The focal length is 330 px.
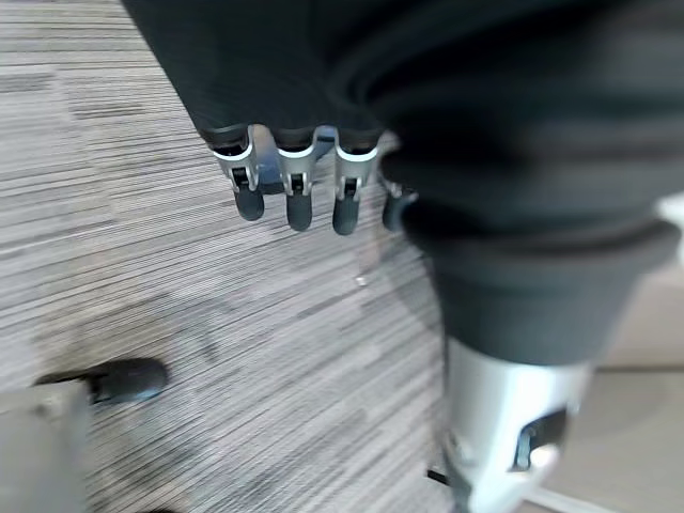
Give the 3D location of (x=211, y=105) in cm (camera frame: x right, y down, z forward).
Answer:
(-3.3, -4.1, 8.0)

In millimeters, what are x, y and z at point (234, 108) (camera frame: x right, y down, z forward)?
(-27, -40, 80)

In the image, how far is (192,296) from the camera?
0.579 m

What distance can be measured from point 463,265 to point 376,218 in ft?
2.538

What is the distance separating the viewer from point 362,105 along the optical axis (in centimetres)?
6.1

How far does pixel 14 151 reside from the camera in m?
0.487

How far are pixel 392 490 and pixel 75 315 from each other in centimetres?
69.7

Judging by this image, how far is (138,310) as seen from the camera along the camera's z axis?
53.7 cm

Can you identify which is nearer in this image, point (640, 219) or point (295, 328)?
point (640, 219)

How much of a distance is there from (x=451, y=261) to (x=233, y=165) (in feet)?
0.391

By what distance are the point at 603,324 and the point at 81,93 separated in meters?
0.741

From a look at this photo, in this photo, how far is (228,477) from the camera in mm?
574

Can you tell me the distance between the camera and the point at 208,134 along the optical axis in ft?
0.337

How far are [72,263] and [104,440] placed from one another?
0.880 feet

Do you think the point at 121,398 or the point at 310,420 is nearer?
the point at 121,398

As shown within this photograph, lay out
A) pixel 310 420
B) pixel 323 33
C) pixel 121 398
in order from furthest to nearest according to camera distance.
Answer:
pixel 310 420 → pixel 121 398 → pixel 323 33

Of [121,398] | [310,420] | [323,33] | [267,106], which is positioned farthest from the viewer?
[310,420]

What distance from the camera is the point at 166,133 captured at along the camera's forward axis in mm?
594

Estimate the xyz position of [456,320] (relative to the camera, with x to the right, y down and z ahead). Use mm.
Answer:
(22, 9, 69)

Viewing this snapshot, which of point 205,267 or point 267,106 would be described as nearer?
point 267,106

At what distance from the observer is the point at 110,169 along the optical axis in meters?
0.545

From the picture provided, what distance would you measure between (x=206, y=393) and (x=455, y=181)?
619 millimetres

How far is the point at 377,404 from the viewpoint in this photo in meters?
0.752
